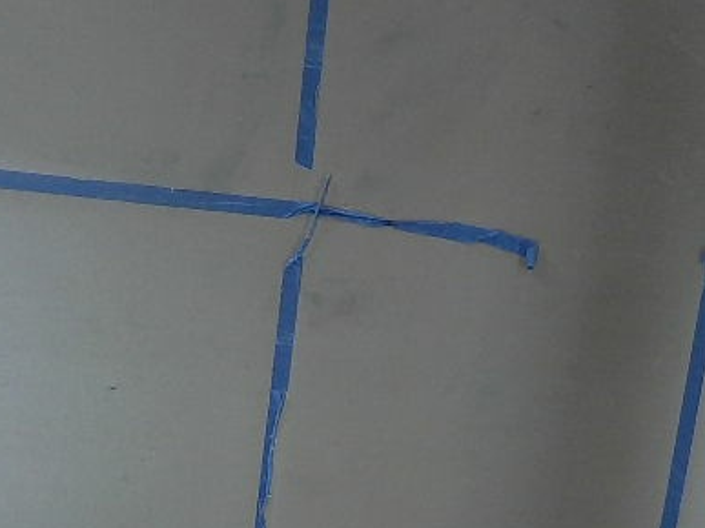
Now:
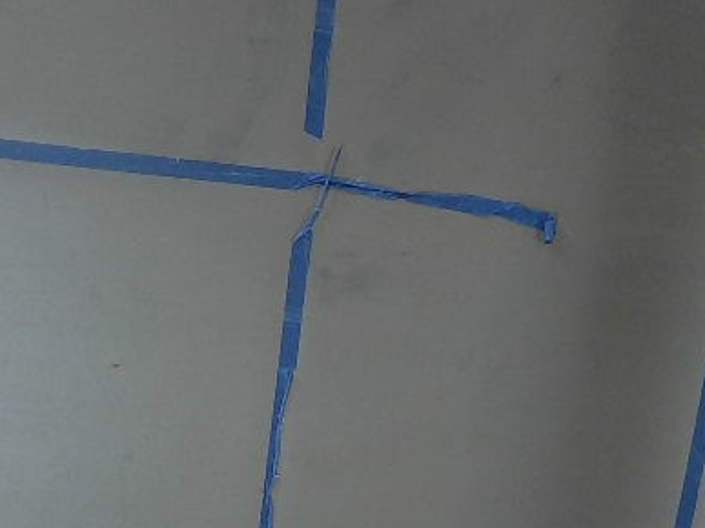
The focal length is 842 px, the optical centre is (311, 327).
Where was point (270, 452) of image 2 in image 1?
[263, 472]
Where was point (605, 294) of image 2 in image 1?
[586, 317]
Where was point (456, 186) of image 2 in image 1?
[441, 214]
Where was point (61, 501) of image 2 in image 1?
[58, 521]
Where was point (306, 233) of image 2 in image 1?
[297, 260]
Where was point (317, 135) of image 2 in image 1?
[307, 166]
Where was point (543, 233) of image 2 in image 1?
[525, 260]
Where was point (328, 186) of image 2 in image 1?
[318, 214]
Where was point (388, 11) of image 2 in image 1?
[375, 48]
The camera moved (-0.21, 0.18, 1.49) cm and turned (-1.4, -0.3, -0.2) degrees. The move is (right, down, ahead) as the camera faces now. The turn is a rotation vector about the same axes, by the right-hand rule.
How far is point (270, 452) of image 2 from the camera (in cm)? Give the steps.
Match in image 1: (263, 472)
Lens distortion: small
Without the rotation = (263, 472) rotated by (1.4, 0.3, 0.2) degrees = (267, 451)
Parallax in x = 267 − 270 = -3 px, too small to triangulate
Depth by eye ≈ 47.3 cm
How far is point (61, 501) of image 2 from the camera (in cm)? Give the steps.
Match in image 1: (58, 521)
Lens distortion: small
Without the rotation = (58, 521) rotated by (1.4, 0.3, 0.2) degrees = (63, 498)
Parallax in y = 498 − 501 = -3 px, too small to triangulate
Depth by eye ≈ 47.3 cm
